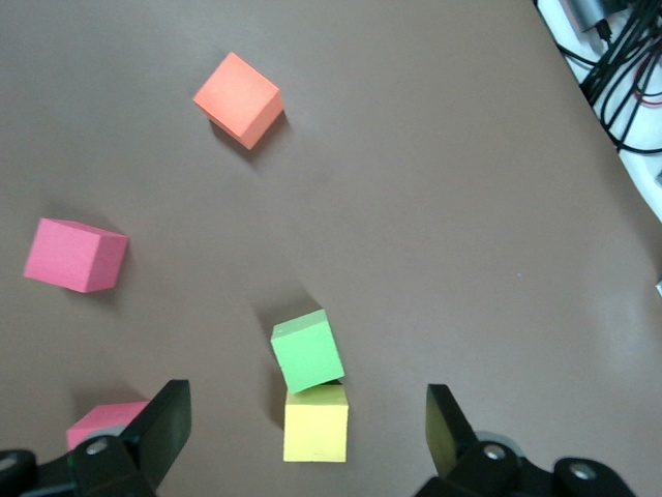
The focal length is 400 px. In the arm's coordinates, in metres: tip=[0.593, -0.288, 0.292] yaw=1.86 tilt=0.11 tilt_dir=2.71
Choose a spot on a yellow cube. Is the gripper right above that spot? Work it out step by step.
Yellow cube: at (316, 411)
Going straight down, the gripper lands at: (307, 305)
Gap right in the picture ≈ 0.007 m
Gap up in the picture ≈ -0.099 m
Picture right, in the arm's axes = (cos(yaw), sin(yaw)) = (cos(1.86), sin(1.86)) = (-0.285, 0.958)
Picture up, in the arm's axes = (-sin(yaw), cos(yaw)) = (-0.958, -0.285)
Move = gap right × picture right + gap up × picture up = 0.007 × (-0.285, 0.958) + (-0.099) × (-0.958, -0.285) = (0.093, 0.035) m
Goal = tip + move = (0.593, -0.288) + (0.093, 0.035) = (0.686, -0.253) m
Distance to move = √(0.093² + 0.035²) = 0.099 m
Lined up (within 0.02 m)? 0.099 ≥ 0.02, so no
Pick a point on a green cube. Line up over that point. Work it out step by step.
Green cube: at (302, 341)
Going straight down, the gripper lands at: (307, 305)
Gap right in the picture ≈ -0.005 m
Gap up in the picture ≈ -0.027 m
Picture right, in the arm's axes = (cos(yaw), sin(yaw)) = (cos(1.86), sin(1.86)) = (-0.285, 0.958)
Picture up, in the arm's axes = (-sin(yaw), cos(yaw)) = (-0.958, -0.285)
Move = gap right × picture right + gap up × picture up = -0.005 × (-0.285, 0.958) + (-0.027) × (-0.958, -0.285) = (0.027, 0.003) m
Goal = tip + move = (0.593, -0.288) + (0.027, 0.003) = (0.620, -0.285) m
Distance to move = √(0.027² + 0.003²) = 0.027 m
Already lined up (within 0.02 m)? 0.027 ≥ 0.02, so no
